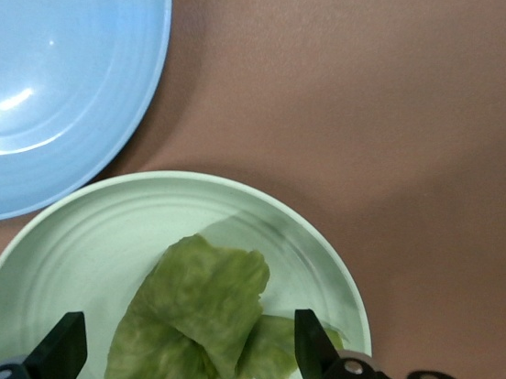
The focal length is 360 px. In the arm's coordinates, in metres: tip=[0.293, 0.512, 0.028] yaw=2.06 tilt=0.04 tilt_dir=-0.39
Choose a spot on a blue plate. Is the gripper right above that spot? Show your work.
Blue plate: pixel (42, 57)
Where the gripper would land: (191, 315)
Error right in the image: about -0.071 m
Error up in the image: about 0.122 m
Image right, in the arm's axes = (cos(yaw), sin(yaw)) = (cos(2.06), sin(2.06)) = (-0.470, 0.883)
Image up, in the arm's axes = (-sin(yaw), cos(yaw)) = (-0.883, -0.470)
Move = error right * image right + error up * image up = -0.071 * (-0.470, 0.883) + 0.122 * (-0.883, -0.470) = (-0.074, -0.120) m
Goal = tip + move = (0.293, 0.512) + (-0.074, -0.120) = (0.219, 0.392) m
Length of the move = sqrt((-0.074)^2 + (-0.120)^2) = 0.141 m
Lined up (within 0.02 m)? 0.141 >= 0.02, so no
